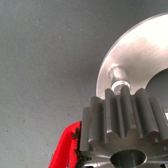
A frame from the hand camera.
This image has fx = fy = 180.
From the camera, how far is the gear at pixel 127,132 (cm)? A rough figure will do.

7 cm

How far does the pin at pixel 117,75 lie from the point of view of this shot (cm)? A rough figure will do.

13 cm

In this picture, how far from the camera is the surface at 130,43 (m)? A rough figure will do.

0.13 m

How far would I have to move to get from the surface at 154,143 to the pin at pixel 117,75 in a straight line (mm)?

70 mm

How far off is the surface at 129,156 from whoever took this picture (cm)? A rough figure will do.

8 cm

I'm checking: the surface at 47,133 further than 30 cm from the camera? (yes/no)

no

